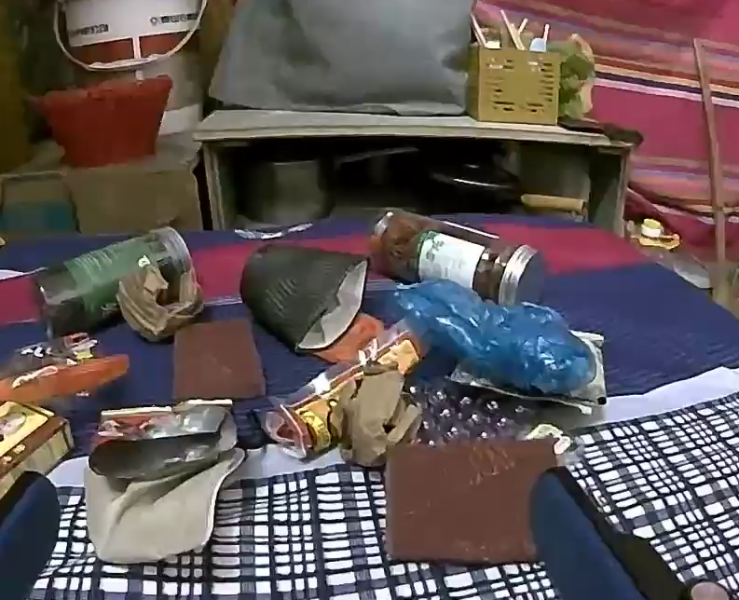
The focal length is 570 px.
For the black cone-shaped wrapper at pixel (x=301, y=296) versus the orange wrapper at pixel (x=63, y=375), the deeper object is the black cone-shaped wrapper.
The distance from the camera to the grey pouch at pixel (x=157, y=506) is 23 cm.
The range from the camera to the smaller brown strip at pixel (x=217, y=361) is 36 cm.
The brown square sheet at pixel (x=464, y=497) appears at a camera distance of 25 cm.
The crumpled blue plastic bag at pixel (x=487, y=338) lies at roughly 32 cm from the camera.
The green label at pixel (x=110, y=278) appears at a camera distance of 41 cm.
